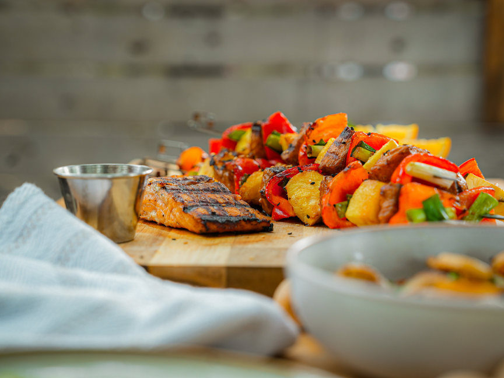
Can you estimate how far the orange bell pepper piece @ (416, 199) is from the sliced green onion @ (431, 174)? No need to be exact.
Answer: 2 cm
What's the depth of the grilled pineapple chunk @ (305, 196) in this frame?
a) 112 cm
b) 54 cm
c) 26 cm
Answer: b) 54 cm
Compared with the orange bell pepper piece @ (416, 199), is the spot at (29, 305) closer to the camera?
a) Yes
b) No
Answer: a) Yes
